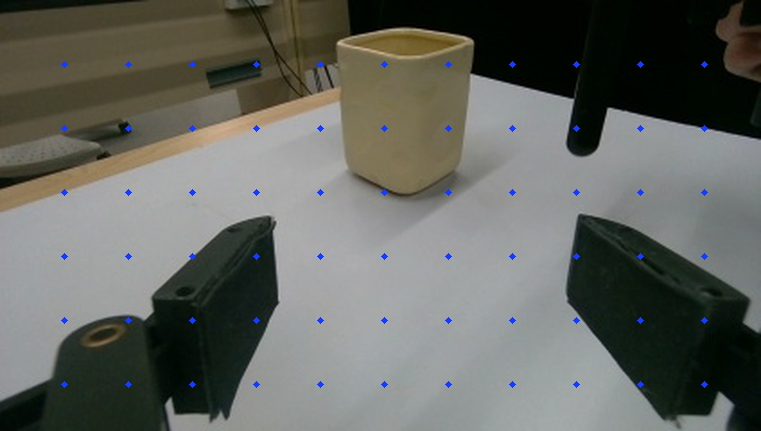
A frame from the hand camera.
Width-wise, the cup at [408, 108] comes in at 0.096 meters.
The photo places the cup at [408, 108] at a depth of 0.265 meters.
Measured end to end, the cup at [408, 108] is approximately 0.138 meters.
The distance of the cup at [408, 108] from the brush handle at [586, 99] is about 0.112 meters.
